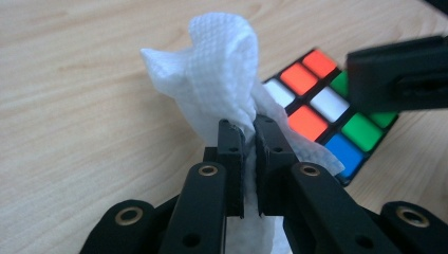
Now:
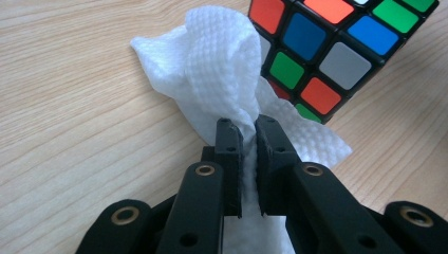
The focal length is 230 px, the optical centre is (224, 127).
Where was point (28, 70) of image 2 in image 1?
[37, 151]
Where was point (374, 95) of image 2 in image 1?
hidden
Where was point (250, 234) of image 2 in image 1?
moved
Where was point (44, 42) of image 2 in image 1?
[53, 121]
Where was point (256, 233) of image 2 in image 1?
moved
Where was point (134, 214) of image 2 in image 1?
on the gripper
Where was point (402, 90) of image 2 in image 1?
[377, 161]
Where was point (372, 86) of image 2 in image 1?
hidden
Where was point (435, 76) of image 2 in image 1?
[407, 146]
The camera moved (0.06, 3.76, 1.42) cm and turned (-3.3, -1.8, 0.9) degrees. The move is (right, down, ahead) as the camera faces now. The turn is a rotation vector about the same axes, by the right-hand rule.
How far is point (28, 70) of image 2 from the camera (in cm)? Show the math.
Same point in image 1: (37, 151)
Lens distortion: small
With the camera's turn undone = (37, 151) rotated by (3.3, 1.8, -0.9) degrees = (50, 140)
Shift in y = 140 − 70 = 70 px
Pixels from centre = 140 − 127 = 13 px
Depth = (focal length × move down − pixels from centre × move ahead) / shift = (230 × 3.76 − 13 × 1.42) / 70 = (864.8 − 18.46) / 70 = 846.34 / 70 = 12.1 cm
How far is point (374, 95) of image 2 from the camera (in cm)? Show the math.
Same point in image 1: hidden, so can't triangulate
Depth by eye ≈ 14.2 cm
